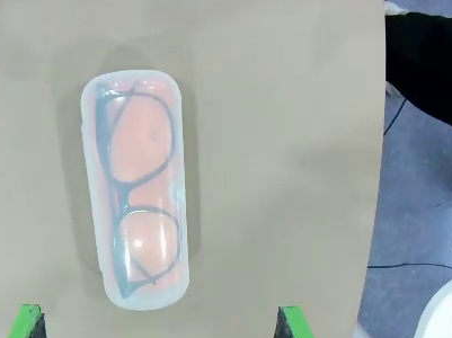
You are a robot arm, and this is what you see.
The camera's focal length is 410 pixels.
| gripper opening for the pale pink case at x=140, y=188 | 7 centimetres |
